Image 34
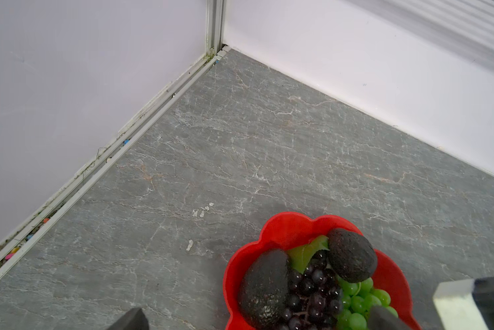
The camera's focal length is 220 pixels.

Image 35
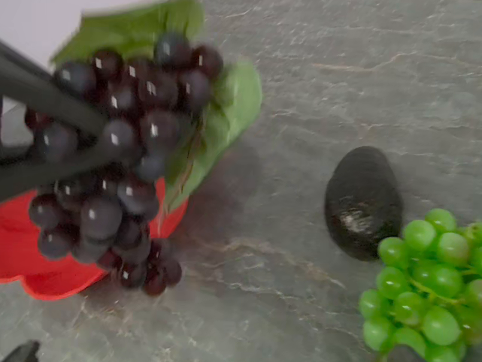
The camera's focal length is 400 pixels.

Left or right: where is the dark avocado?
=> right
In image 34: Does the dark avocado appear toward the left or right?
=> right
